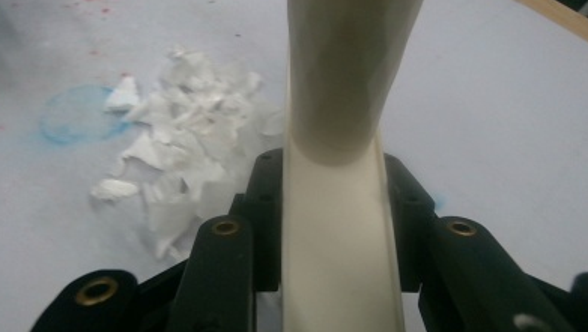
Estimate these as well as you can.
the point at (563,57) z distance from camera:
285 mm
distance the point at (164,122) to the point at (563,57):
335 mm
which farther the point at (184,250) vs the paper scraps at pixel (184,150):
the paper scraps at pixel (184,150)
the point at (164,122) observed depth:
190 mm
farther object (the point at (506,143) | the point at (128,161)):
the point at (506,143)
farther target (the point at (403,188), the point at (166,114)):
the point at (166,114)
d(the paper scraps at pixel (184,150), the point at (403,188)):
131 mm
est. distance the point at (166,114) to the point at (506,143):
223 mm
